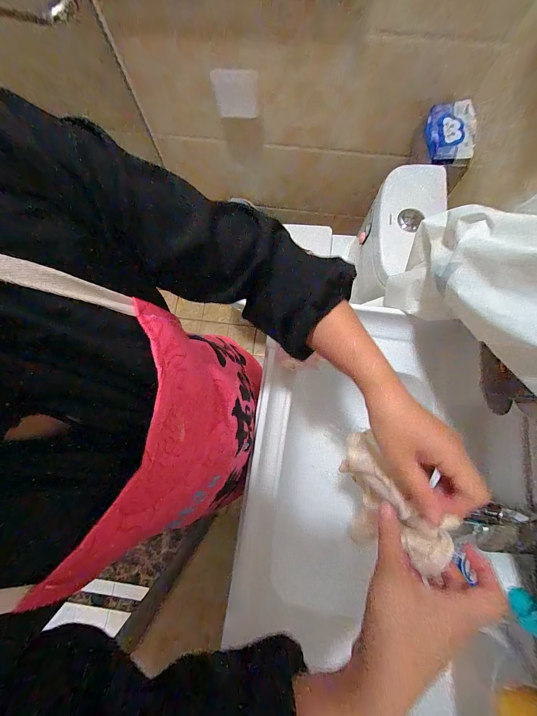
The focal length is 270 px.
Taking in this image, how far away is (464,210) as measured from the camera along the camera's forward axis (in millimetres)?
411

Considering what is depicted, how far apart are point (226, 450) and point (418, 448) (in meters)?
0.23

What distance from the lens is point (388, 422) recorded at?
0.857 ft

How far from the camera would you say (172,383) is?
213 mm

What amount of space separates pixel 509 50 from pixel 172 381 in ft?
3.46

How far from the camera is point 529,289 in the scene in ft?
0.90

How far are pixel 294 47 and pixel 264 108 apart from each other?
16.7 centimetres

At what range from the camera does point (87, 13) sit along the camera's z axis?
2.026 ft

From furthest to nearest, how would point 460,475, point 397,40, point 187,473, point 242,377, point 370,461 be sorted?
point 397,40 > point 242,377 > point 370,461 > point 187,473 > point 460,475

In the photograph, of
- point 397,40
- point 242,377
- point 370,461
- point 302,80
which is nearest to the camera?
point 370,461

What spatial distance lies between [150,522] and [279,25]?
3.537 ft

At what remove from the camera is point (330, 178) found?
3.462 feet

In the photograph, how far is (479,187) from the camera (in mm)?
680

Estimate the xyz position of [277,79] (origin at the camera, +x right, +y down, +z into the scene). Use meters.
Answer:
(0.026, -0.827, 0.795)

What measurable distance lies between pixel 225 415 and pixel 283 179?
1048mm

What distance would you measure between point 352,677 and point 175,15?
127.3cm

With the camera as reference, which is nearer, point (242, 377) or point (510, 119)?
point (242, 377)

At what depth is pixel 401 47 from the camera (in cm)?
68.3

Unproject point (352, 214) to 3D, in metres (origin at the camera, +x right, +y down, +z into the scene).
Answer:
(0.377, -0.646, 1.206)

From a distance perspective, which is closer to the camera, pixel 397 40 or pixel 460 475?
pixel 460 475

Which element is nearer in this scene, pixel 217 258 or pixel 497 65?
pixel 217 258

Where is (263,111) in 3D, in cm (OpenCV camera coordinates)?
(-1.6, -79.8, 86.6)

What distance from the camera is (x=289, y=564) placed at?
0.55 metres
